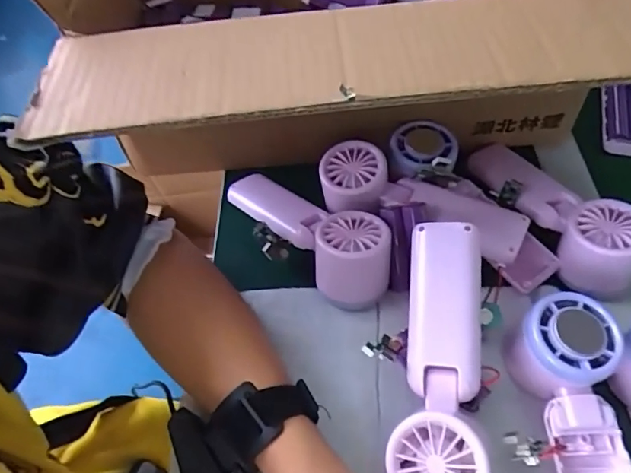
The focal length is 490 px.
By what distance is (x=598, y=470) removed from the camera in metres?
0.29

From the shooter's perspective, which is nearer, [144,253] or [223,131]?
[144,253]

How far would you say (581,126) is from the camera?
558mm

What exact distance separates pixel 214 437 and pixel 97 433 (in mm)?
221

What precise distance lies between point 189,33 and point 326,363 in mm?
248

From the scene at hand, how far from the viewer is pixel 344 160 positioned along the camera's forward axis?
400 mm

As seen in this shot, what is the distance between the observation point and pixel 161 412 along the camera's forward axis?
489 millimetres

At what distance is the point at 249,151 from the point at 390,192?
134 millimetres

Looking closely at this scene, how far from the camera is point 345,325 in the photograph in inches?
14.55

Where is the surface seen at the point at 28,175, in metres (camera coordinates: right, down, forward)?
(-0.153, -0.033, 0.263)

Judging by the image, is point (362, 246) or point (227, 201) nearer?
point (362, 246)

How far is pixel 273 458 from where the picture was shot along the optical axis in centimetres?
26.0

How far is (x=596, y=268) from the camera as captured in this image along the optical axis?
1.165 feet

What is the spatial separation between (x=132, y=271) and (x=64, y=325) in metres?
0.06

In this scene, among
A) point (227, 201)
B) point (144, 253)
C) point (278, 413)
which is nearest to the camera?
point (278, 413)

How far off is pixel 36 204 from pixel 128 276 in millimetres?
87

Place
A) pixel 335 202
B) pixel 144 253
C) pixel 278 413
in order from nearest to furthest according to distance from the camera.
pixel 278 413, pixel 144 253, pixel 335 202

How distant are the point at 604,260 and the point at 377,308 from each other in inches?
6.41

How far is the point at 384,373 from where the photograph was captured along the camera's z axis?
1.123 feet

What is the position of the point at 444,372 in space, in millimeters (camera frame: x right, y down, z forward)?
(76, 80, 289)

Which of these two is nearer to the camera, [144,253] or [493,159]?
[144,253]

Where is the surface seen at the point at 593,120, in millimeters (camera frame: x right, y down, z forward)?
(309, -129, 547)

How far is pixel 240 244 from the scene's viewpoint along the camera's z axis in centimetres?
41.7
